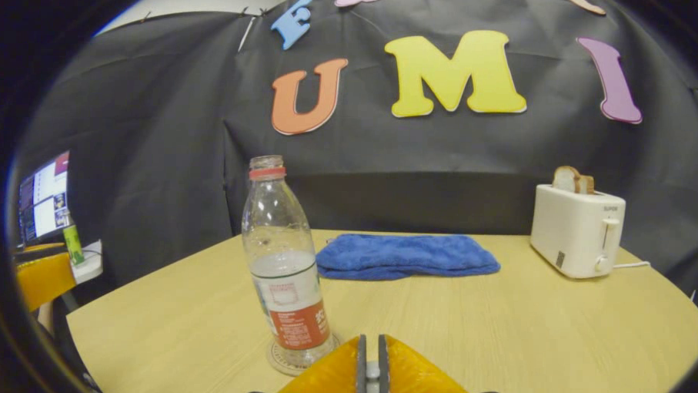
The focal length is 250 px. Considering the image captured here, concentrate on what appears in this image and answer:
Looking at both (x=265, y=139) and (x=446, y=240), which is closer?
(x=446, y=240)

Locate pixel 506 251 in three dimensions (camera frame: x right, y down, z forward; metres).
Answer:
(0.344, 0.121, 0.467)

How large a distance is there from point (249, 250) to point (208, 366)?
17.7 cm

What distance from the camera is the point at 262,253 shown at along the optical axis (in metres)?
0.178

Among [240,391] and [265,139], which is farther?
[265,139]

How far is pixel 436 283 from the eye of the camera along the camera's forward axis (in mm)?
368

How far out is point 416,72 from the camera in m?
0.611

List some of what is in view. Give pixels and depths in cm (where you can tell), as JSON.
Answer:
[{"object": "white toaster", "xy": [578, 230], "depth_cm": 29.6}, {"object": "light wooden desk", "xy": [496, 345], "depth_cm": 19.8}, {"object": "water bottle", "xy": [283, 269]}, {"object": "round coaster", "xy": [285, 365], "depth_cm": 19.7}, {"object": "lid knob", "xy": [372, 370]}, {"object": "folded blue towel", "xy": [407, 256], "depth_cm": 43.8}]

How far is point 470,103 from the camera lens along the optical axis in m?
0.560

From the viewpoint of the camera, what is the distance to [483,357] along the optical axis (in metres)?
0.184

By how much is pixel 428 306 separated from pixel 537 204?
0.391 metres

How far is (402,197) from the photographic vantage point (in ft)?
2.250

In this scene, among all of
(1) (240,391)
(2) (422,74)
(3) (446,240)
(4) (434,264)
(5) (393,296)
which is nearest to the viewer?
(1) (240,391)

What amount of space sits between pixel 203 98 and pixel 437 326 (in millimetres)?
1014

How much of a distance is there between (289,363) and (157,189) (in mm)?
878

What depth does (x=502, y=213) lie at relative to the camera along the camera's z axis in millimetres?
576

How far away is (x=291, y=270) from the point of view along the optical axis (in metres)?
0.182

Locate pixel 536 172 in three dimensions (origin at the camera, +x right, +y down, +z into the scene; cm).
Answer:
(45.4, -9.5, 50.8)
